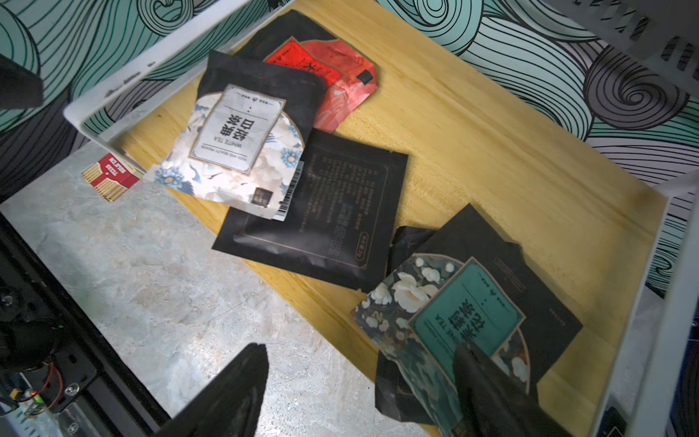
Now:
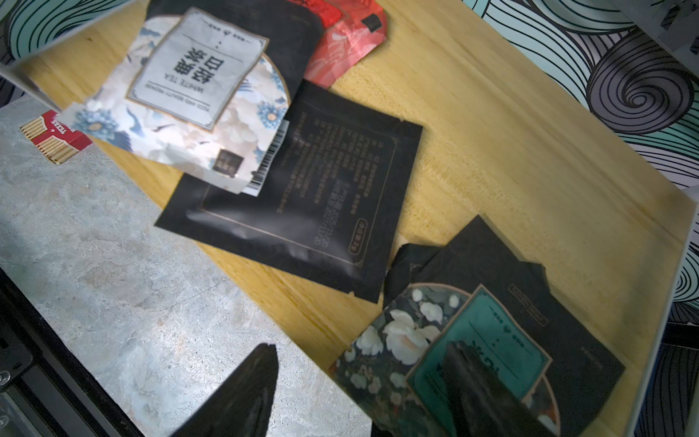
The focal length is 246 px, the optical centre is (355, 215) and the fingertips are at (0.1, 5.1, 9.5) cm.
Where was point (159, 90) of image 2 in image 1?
[210, 149]
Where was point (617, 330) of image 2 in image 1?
[590, 312]
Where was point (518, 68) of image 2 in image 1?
[493, 96]
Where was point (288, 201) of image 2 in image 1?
[307, 222]
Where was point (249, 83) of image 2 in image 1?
[273, 136]
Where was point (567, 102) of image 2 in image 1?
[540, 121]
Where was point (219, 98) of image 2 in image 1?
[253, 150]
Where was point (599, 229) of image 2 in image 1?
[571, 228]
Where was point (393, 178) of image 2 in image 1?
[387, 198]
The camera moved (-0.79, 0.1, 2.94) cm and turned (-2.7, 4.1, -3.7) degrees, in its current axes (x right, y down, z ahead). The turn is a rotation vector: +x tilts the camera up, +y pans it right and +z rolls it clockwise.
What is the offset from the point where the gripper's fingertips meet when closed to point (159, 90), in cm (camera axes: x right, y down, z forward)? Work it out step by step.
Same point in image 1: (210, 149)
Lens distortion: small, but non-square pixels can throw off triangulation
Estimated depth: about 9.9 cm
Right of the camera: about -7.9 cm
Down from the camera: about -4.7 cm
Offset = (right, down, depth) - fingertips = (-7.9, -4.7, 9.9) - (0.1, 5.1, 9.5) = (-8.0, -9.8, 0.4) cm
Between the fingers? no
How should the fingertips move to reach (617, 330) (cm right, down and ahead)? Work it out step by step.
Same point in image 1: (590, 312)
Lens distortion: small
With the camera's turn undone = (590, 312) rotated by (2.7, -4.1, 3.7) degrees = (549, 307)
Shift in x = 549 - 617 = -68 px
Pixels from centre = 549 - 355 = 194 px
Depth = (focal length * move right - pixels from centre * move ahead) / shift = (246 * (-0.79) - 194 * 2.94) / (-68) = (-194.34 - 570.36) / (-68) = -764.7 / (-68) = 11.2 cm
Right of the camera: about 12.0 cm
Down from the camera: about 4.9 cm
Offset = (right, down, depth) - fingertips = (12.0, 4.9, 11.2) - (0.1, 5.1, 9.5) = (11.9, -0.2, 1.7) cm
Between the fingers? no
